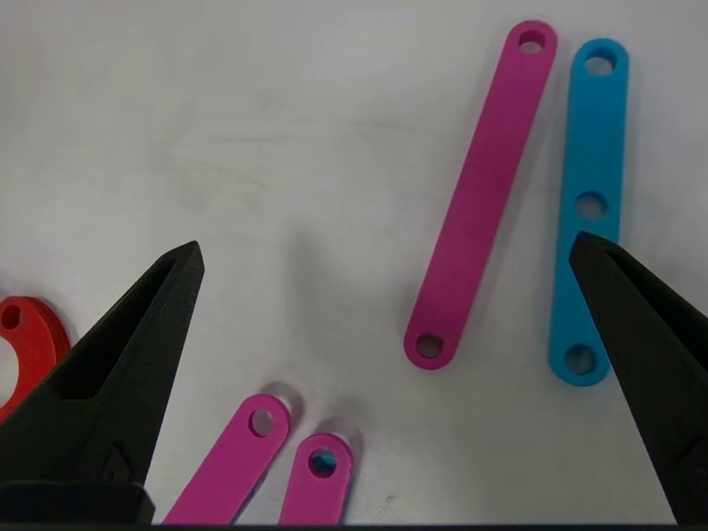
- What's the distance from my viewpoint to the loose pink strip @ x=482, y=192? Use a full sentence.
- The camera sees the loose pink strip @ x=482, y=192 at a depth of 16.4 centimetres.
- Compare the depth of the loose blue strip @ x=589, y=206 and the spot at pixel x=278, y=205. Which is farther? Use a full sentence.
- Of the loose blue strip @ x=589, y=206 and the spot at pixel x=278, y=205, the more distant from the viewpoint is the spot at pixel x=278, y=205.
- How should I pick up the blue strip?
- Grip it gently across its narrow width, keeping clear of the pink strip beside it.
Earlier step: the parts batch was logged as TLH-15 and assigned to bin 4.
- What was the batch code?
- TLH-15
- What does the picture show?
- Pink, blue and red flat pieces with holes lie on a pale surface between two black gripper fingers.
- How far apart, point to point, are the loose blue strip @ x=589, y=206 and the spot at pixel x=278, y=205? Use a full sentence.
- The actual distance between the loose blue strip @ x=589, y=206 and the spot at pixel x=278, y=205 is close to 11.1 centimetres.
